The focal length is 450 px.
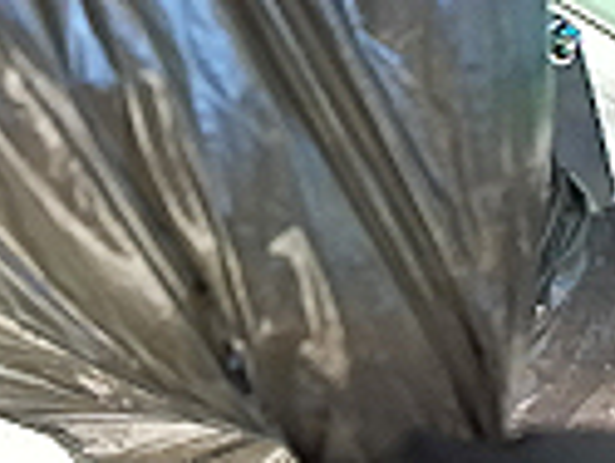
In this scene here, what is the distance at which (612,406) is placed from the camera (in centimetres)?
14.4

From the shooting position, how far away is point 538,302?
0.127 m

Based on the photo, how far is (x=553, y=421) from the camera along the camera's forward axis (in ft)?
0.457

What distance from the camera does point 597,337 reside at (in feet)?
0.464

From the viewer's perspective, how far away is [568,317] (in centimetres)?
13.7

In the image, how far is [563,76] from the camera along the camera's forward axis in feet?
2.020

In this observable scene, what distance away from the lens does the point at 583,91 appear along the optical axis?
1.964ft

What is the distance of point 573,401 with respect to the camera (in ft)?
0.458
